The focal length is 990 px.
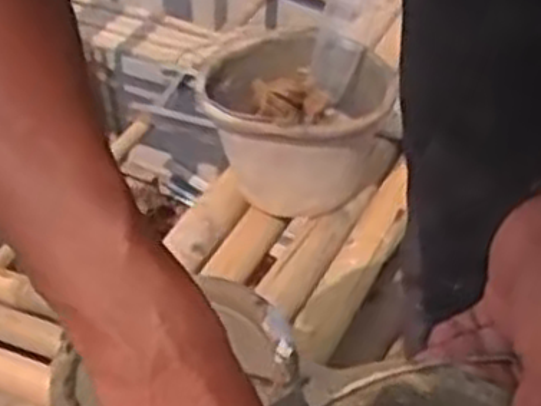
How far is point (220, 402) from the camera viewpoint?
0.386 m

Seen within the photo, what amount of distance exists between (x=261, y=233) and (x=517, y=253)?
1.138m

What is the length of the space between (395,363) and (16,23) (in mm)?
255

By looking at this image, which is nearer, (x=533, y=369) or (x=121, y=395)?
(x=121, y=395)

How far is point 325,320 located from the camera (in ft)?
4.728

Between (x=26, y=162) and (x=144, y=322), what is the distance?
0.245 ft

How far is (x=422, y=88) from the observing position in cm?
73.5

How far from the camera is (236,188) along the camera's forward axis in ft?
5.312

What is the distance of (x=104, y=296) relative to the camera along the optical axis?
385mm

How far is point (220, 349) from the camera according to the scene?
393 millimetres

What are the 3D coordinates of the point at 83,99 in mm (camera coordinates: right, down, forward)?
(-73, -40, 402)

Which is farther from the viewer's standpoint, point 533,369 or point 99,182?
point 533,369

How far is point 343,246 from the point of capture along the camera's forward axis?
154.5cm

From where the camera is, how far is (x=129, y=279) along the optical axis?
0.382 meters

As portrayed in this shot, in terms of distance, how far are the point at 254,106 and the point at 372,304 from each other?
371mm

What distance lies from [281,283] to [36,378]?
39.1cm

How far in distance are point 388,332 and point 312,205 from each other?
0.261 meters

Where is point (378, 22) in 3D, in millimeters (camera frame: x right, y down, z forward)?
(207, -344, 1932)

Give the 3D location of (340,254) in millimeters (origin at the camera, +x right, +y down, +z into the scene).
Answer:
(109, 80, 1530)

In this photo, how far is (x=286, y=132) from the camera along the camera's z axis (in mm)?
1441
